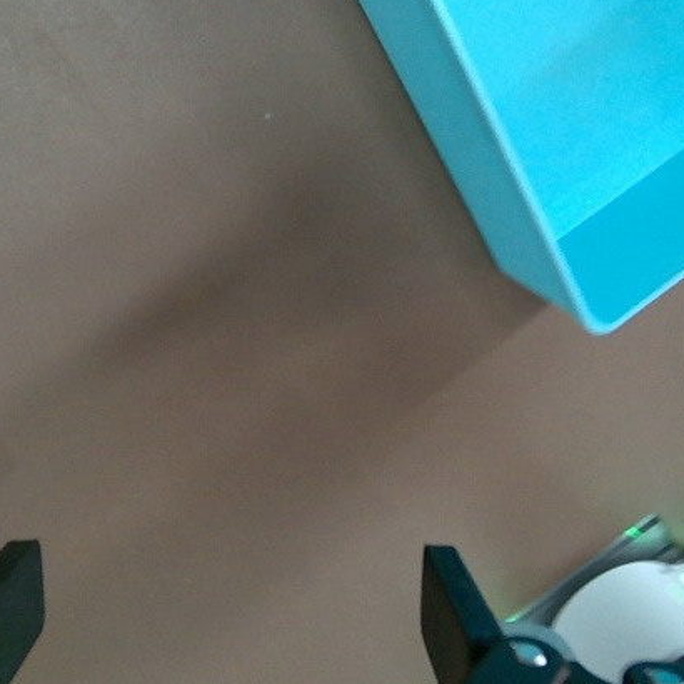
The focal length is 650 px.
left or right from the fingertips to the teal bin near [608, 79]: right
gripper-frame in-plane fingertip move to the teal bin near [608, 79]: 22.8 cm to the right, then 19.2 cm up
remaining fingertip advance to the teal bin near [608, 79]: 27.9 cm
